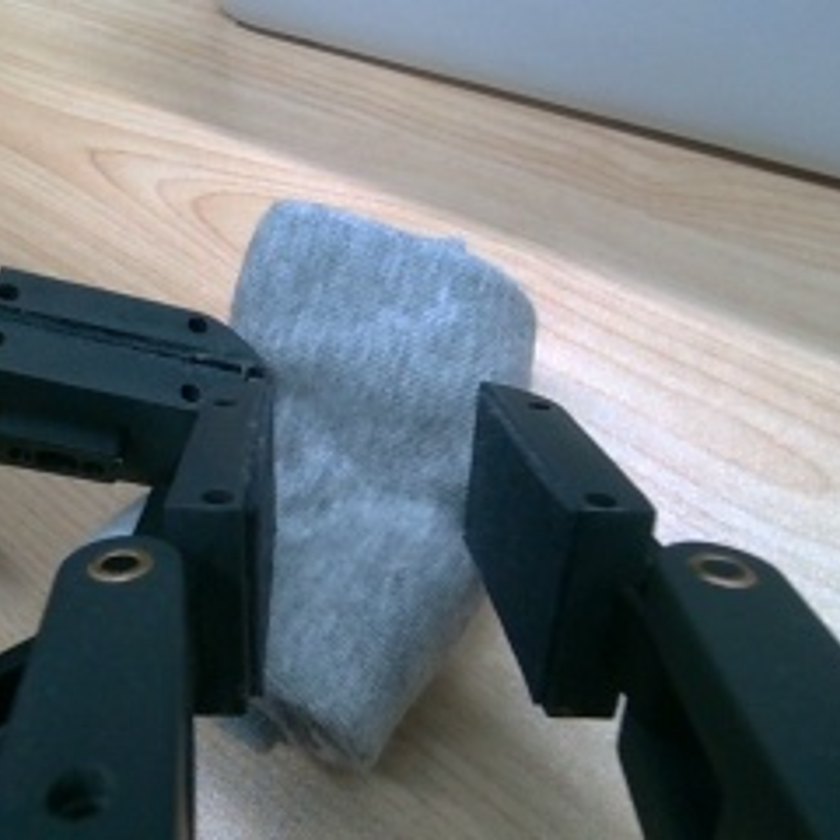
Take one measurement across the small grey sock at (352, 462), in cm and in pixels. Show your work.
True size ~ 6.5 cm
Opposite edges: (289, 739), (405, 237)
Size in pixels = sqrt((405 - 289)**2 + (739 - 237)**2) = 515 px
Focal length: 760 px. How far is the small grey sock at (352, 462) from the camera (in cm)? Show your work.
Depth = focal length * true size / size in pixels = 760 * 6.5 / 515 = 9.6 cm
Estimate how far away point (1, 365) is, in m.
0.10
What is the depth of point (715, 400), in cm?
13.9
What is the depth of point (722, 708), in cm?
5.2
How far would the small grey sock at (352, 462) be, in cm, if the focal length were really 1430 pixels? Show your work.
Depth = focal length * true size / size in pixels = 1430 * 6.5 / 515 = 18.0 cm
